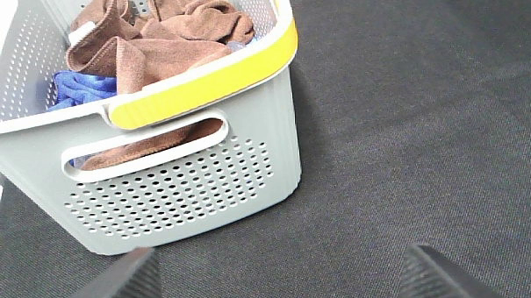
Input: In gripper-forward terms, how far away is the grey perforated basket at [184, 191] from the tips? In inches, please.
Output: 9.4 inches
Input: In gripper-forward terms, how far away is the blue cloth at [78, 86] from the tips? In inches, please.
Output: 15.2 inches
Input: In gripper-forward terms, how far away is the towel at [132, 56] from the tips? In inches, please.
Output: 12.1 inches
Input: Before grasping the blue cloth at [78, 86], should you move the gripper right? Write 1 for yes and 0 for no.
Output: 0
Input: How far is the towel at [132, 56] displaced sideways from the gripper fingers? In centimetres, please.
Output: 12.9 centimetres left
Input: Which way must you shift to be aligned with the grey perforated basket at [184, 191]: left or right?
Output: Left
